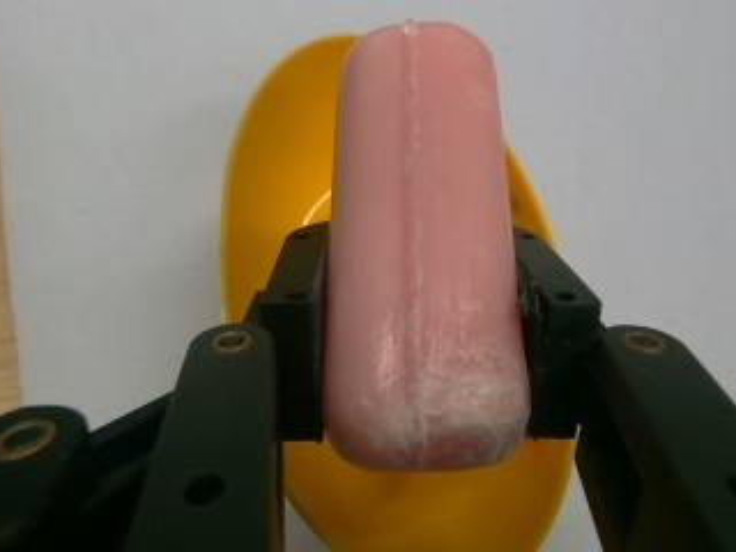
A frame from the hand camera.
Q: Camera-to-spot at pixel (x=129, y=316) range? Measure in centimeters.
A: Seen from the camera, the spot at pixel (x=129, y=316) lies at a depth of 15 cm.
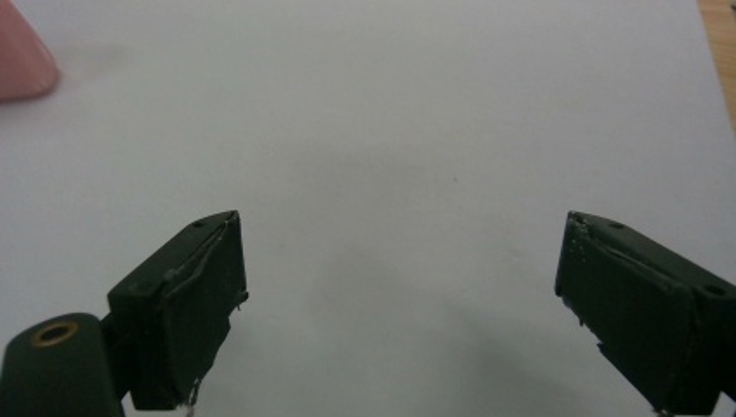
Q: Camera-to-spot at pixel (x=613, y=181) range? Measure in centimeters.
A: Seen from the camera, the spot at pixel (x=613, y=181) lies at a depth of 16 cm.
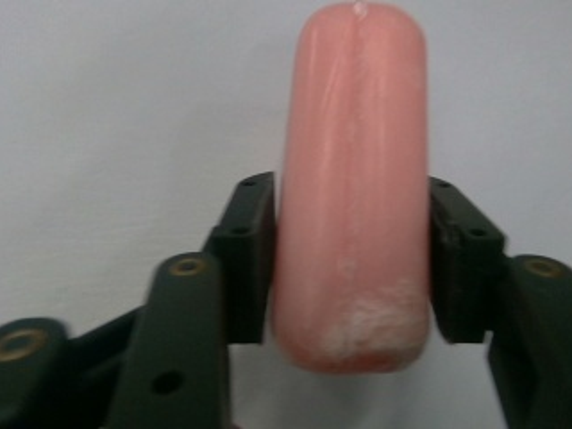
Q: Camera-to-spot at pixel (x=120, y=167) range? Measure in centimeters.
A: Seen from the camera, the spot at pixel (x=120, y=167) lies at a depth of 13 cm.
